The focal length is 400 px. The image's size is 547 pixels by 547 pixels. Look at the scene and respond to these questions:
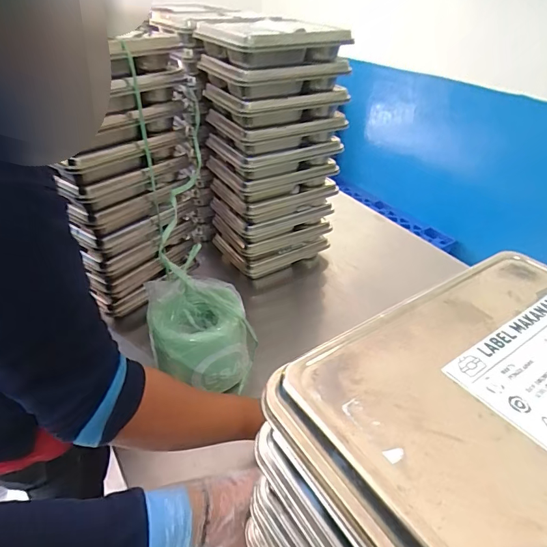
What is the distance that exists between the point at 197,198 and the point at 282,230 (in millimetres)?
290

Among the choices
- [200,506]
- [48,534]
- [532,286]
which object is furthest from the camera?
[200,506]

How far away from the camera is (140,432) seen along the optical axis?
504 millimetres

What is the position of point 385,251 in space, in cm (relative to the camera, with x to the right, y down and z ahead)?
(39.5, -7.7, 142.2)

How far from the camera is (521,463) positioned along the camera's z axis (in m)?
0.205

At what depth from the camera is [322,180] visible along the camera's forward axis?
1043 mm

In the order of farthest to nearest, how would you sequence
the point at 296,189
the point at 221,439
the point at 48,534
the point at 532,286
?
the point at 296,189
the point at 221,439
the point at 48,534
the point at 532,286

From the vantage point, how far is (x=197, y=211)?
120.6 centimetres

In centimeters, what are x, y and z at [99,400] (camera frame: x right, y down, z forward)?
(-20.9, 15.3, 48.5)

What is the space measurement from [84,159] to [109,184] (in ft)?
0.257

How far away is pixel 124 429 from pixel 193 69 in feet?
2.560

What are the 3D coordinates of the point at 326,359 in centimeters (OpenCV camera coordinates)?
(3.4, 5.5, 25.8)

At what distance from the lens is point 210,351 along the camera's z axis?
72.1 centimetres

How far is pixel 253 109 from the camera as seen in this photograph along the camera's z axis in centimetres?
83.0

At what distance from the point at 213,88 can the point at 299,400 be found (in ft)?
2.906

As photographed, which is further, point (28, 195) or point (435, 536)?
point (28, 195)

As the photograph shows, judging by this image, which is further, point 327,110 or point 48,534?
point 327,110

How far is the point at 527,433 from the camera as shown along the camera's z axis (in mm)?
220

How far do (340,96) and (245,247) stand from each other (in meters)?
0.429

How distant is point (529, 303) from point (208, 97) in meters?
0.870

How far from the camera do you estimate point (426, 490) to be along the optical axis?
193 mm

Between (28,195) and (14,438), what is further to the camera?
(14,438)

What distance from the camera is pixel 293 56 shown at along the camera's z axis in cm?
81.4
